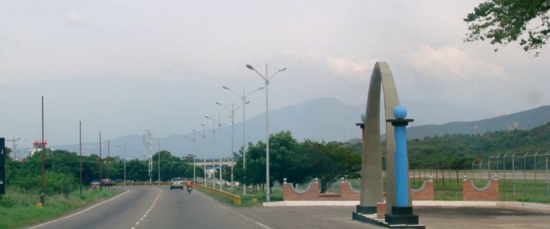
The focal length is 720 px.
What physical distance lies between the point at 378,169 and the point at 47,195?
41.2 metres

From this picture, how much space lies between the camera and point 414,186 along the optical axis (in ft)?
196

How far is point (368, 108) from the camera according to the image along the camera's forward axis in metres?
32.1

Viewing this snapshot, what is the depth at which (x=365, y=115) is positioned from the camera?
110ft

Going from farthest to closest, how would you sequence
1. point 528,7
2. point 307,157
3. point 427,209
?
point 307,157
point 427,209
point 528,7

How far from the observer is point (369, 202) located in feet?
105

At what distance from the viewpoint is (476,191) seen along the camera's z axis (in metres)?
46.7

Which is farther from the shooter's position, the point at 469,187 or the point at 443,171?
the point at 443,171

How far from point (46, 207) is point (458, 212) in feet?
86.6

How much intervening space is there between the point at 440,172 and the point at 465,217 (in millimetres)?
36615

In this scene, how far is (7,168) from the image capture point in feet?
242

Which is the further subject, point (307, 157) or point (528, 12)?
point (307, 157)

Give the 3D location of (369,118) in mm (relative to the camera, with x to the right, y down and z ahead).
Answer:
(4227, 184, 32031)

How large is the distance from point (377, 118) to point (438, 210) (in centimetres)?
1016

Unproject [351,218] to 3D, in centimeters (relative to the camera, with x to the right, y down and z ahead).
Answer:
(356, 487, 3359)

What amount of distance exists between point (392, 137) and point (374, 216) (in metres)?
4.91

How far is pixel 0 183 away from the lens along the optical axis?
31.4 m

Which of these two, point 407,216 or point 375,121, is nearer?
point 407,216

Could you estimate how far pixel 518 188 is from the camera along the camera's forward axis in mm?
50344

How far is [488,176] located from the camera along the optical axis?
1900 inches

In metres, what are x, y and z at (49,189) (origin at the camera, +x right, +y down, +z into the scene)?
(-21.18, 6.99, 67.44)

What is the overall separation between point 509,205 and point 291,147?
2321 centimetres

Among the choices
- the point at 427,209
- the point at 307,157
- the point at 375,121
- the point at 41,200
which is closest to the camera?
the point at 375,121
